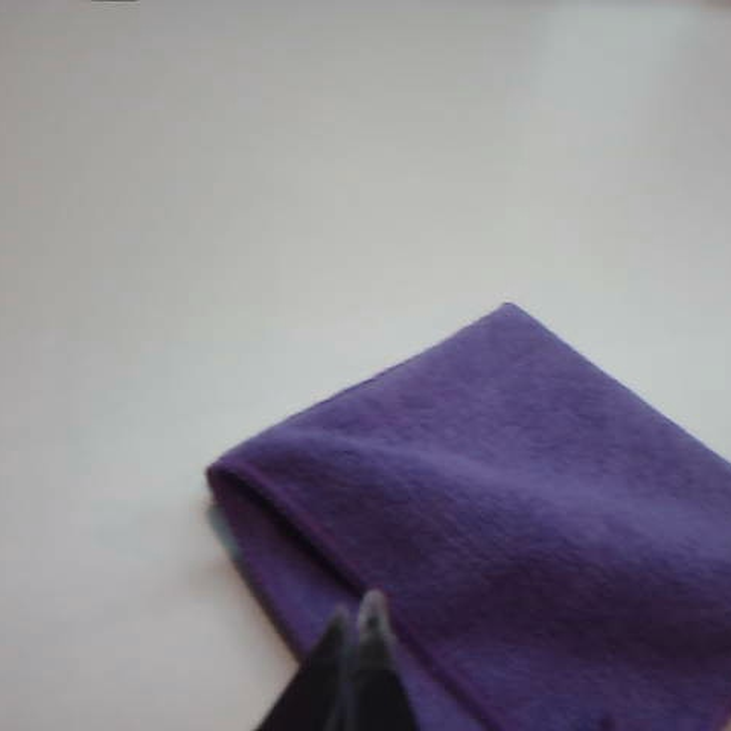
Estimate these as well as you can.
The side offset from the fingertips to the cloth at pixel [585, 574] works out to five centimetres to the right.
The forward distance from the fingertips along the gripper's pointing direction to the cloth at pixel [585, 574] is eight centimetres.
